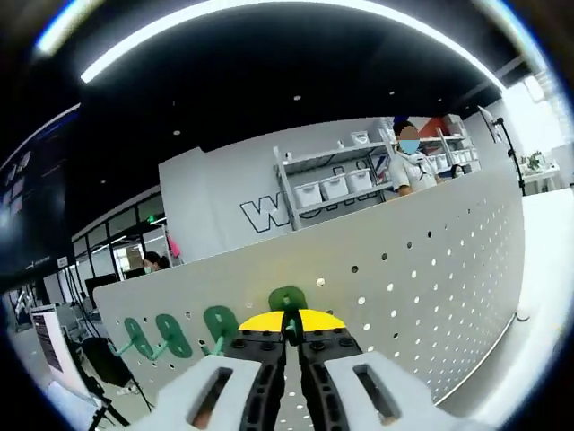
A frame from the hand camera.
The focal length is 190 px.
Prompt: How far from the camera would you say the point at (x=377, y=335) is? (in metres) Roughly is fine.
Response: roughly 0.12 metres

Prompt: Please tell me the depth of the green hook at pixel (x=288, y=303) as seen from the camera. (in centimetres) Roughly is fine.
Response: roughly 12 centimetres

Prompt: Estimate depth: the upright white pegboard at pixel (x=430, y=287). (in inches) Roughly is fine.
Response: roughly 5 inches

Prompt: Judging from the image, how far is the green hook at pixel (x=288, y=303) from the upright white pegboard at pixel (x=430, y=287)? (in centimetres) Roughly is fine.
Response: roughly 13 centimetres

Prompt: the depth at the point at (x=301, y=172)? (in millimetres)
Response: roughly 2639 millimetres

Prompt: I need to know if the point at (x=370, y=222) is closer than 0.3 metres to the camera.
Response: yes

